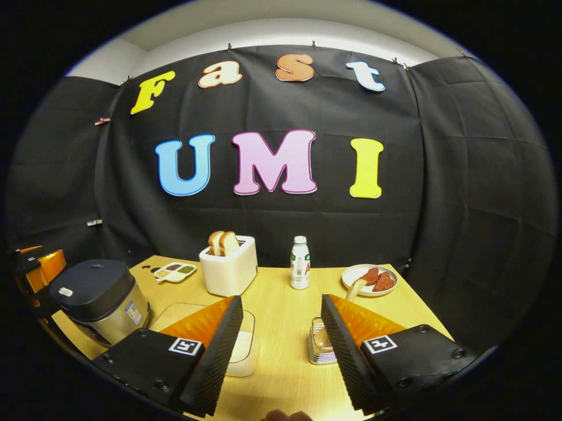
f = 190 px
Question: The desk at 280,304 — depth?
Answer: 49.9 cm

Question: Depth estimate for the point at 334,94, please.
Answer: 73.1 cm

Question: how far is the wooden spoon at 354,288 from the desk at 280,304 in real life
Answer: 27.1 cm

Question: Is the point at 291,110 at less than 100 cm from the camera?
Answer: Yes

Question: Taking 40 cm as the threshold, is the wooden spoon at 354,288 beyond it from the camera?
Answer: No

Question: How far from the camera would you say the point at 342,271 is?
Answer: 69.3 cm

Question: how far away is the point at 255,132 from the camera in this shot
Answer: 76.2 cm

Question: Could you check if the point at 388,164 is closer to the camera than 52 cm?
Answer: No

